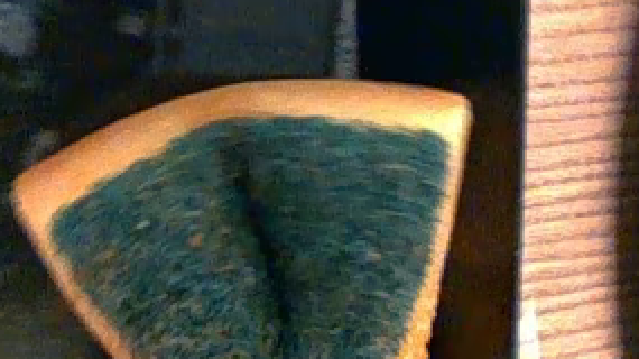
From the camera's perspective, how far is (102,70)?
0.108 metres

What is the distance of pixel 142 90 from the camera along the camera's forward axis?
0.110 m

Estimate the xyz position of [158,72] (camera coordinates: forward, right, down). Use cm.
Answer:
(11.1, -2.5, -1.6)

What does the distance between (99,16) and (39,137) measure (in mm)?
20

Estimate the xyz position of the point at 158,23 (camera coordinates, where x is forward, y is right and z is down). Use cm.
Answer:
(10.9, -2.5, -2.4)

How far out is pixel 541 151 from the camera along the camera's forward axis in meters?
0.138

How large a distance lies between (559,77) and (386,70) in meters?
0.038

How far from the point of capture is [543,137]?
0.452 ft

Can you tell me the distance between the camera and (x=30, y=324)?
110 millimetres

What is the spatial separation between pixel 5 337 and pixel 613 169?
4.49 inches

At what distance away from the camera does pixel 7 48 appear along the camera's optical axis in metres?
0.103

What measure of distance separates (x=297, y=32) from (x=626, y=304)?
3.49 inches

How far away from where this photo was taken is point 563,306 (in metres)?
0.146

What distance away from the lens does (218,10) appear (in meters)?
0.112

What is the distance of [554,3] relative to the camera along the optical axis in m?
0.134

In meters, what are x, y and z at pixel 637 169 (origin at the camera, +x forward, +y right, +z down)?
(0.147, 0.062, -0.002)
